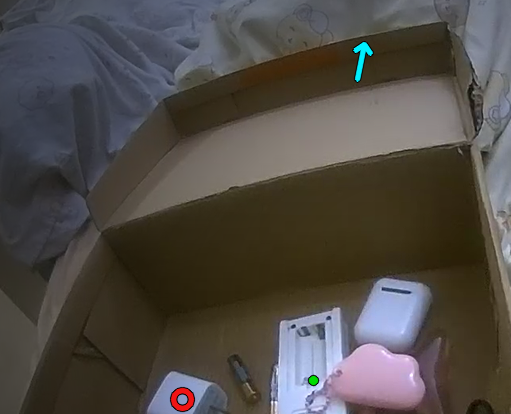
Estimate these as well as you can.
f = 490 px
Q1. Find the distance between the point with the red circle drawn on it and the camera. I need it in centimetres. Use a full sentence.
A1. The point with the red circle drawn on it appears at a camera distance of 31.3cm.

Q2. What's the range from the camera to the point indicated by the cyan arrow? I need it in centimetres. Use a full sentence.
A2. By my estimate, the point indicated by the cyan arrow is 43.3cm from the camera.

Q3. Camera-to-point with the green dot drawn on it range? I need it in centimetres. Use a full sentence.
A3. By my estimate, the point with the green dot drawn on it is 28.4cm from the camera.

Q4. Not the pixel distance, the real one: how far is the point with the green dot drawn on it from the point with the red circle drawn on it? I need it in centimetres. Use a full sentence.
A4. The distance of the point with the green dot drawn on it from the point with the red circle drawn on it is about 9.5cm.

